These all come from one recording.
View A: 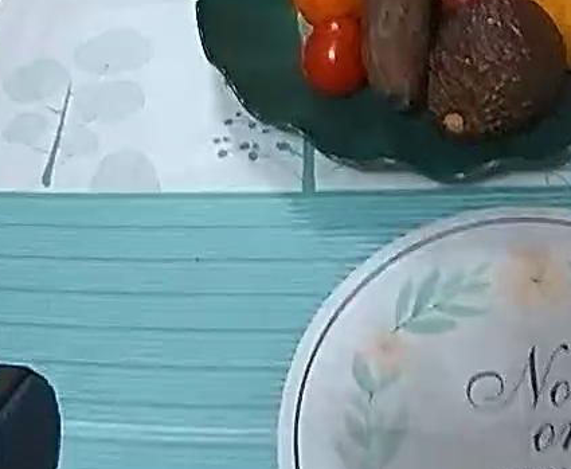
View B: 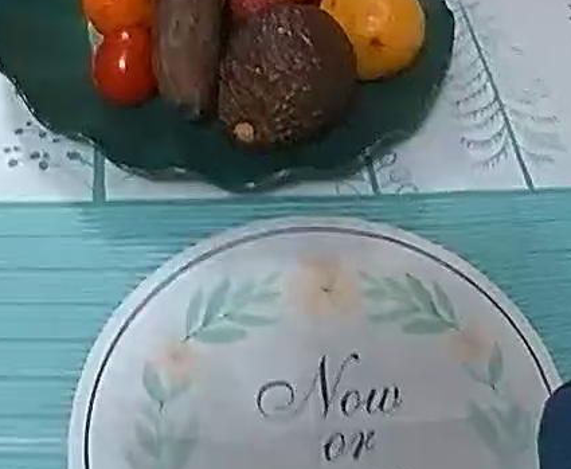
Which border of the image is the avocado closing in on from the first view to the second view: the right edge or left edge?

left edge

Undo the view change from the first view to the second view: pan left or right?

left

